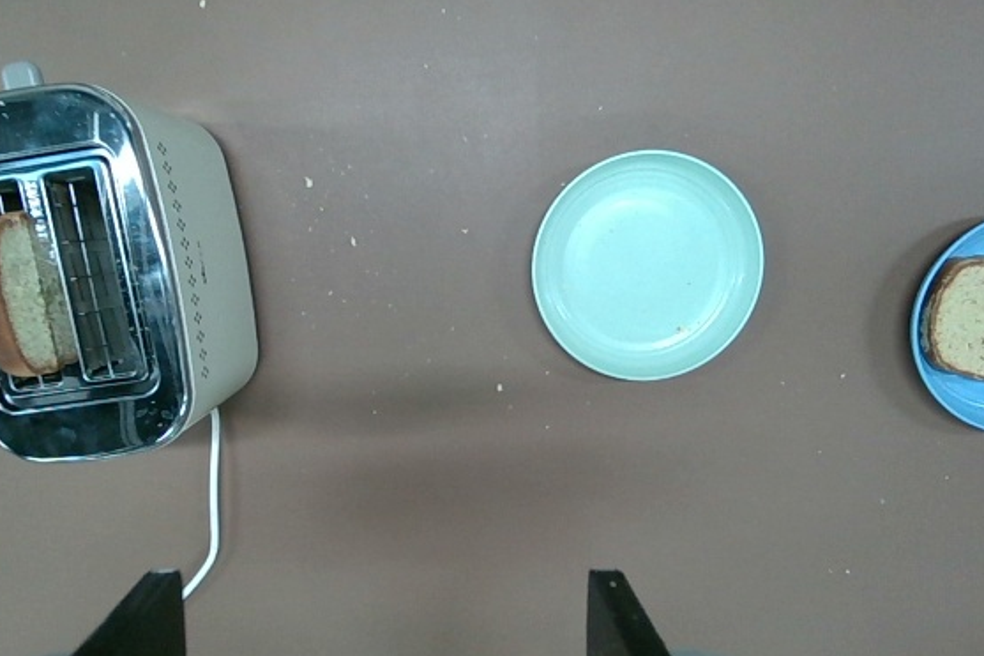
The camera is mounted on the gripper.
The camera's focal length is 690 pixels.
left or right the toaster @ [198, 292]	left
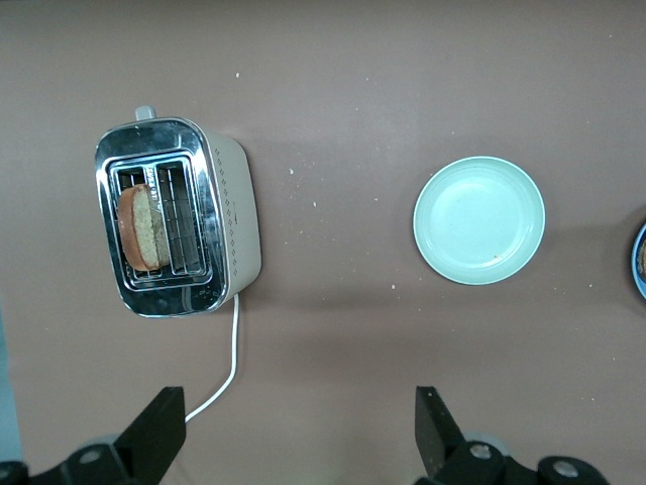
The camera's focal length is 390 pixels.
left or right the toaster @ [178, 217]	left
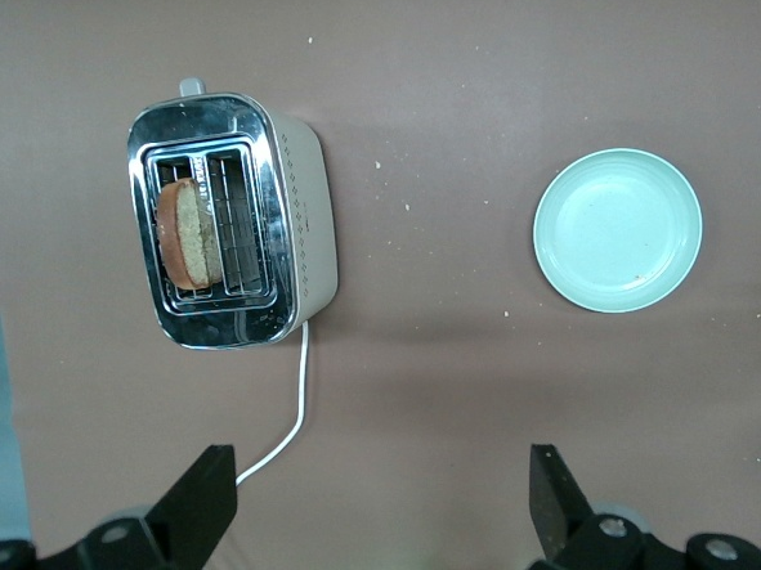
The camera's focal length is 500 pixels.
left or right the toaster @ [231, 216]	left
